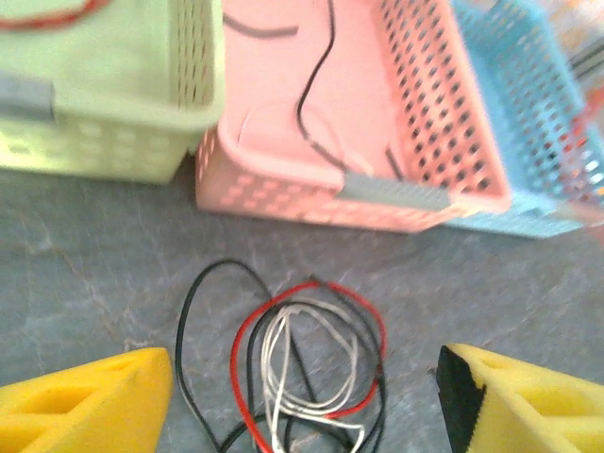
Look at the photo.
### left shift needed to align gripper with the pink basket seen at <283, 194>? Write 1 for yes and 0 for no.
1

